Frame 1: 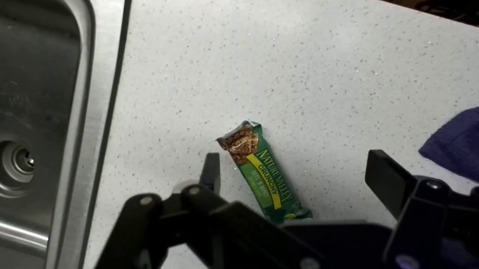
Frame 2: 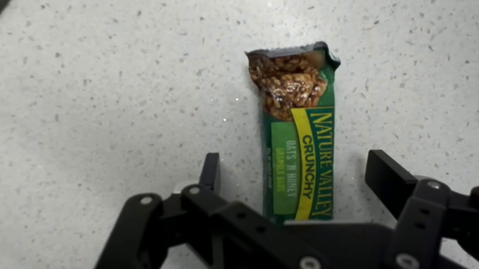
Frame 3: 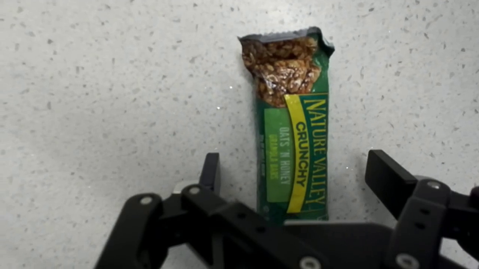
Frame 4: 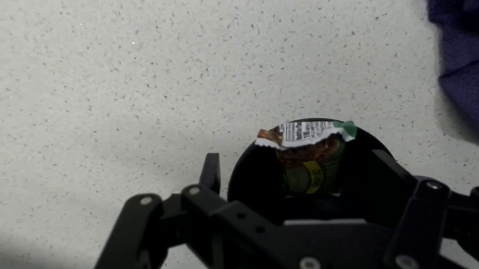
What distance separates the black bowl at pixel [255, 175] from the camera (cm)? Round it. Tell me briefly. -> About 19 cm.
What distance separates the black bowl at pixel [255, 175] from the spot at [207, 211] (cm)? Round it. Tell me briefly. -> Looks like 9 cm.
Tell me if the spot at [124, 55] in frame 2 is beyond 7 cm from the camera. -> Yep
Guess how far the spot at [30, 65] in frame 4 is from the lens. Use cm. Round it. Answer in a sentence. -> It's about 24 cm away.
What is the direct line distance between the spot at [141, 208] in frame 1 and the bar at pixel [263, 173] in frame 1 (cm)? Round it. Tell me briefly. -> Approximately 20 cm.
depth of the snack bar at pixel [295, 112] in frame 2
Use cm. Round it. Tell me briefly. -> 15 cm.
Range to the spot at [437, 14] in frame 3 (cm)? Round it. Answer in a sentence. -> The camera is 16 cm from the spot at [437, 14] in frame 3.
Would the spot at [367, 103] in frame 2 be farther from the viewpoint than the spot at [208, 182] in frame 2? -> Yep
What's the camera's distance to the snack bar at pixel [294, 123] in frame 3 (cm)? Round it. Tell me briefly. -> 15 cm or so.
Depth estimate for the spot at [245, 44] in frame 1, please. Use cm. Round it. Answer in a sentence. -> Its depth is about 29 cm.
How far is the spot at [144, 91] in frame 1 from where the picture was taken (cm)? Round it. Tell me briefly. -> Looks like 30 cm.
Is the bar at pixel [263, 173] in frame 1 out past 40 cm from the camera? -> Nope
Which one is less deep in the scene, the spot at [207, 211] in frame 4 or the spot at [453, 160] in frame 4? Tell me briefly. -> the spot at [207, 211] in frame 4
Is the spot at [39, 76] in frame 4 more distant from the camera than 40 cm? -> Nope
